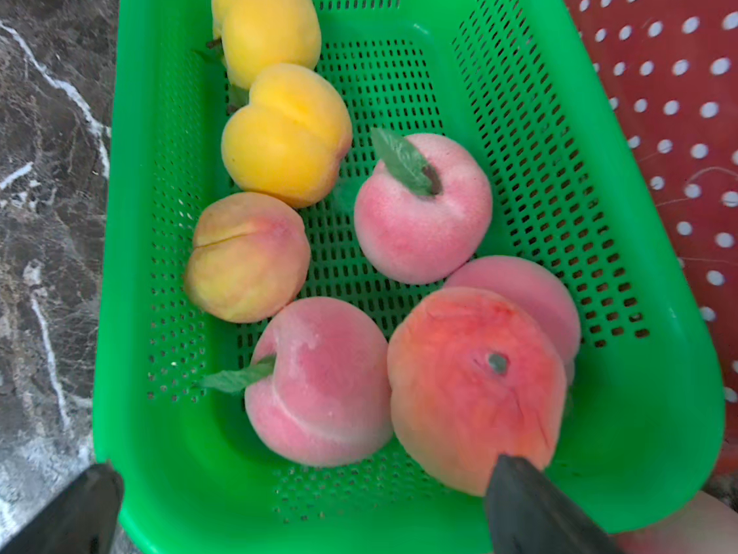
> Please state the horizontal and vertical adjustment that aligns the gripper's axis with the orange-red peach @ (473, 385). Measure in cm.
5.9 right and 3.0 down
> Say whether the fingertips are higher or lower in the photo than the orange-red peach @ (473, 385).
lower
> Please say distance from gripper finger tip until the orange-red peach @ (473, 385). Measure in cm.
8.8
